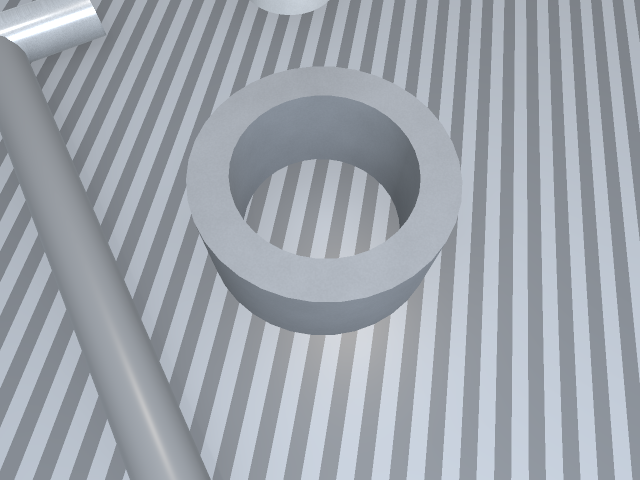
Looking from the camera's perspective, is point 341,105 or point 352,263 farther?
point 341,105

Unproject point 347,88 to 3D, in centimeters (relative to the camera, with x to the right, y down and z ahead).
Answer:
(1.2, -6.6, 21.0)

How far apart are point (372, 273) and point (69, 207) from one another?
13.5 centimetres

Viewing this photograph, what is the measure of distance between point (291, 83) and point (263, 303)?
0.314 feet

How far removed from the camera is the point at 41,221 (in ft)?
0.680

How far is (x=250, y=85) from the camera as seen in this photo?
0.688ft

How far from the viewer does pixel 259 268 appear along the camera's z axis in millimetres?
174

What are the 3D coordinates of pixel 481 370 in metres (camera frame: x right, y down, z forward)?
(0.069, 0.056, 0.208)

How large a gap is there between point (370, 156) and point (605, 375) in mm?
142

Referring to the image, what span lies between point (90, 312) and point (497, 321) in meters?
0.172

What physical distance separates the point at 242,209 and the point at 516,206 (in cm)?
13.6

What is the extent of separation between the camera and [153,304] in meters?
0.217

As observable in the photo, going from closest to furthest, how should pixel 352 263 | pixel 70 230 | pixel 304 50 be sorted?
pixel 352 263, pixel 70 230, pixel 304 50

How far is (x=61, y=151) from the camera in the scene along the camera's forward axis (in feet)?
0.746

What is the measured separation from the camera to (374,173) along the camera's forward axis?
0.802 ft

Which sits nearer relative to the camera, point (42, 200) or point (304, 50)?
point (42, 200)

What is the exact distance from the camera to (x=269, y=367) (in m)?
0.207

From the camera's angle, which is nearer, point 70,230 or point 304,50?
point 70,230

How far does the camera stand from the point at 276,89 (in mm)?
209

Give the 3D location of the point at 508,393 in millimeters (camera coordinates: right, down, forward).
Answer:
(80, 65, 205)

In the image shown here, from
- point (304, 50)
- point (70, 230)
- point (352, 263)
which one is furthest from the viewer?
point (304, 50)

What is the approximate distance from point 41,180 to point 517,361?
223 millimetres

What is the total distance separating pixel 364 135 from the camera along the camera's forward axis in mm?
225
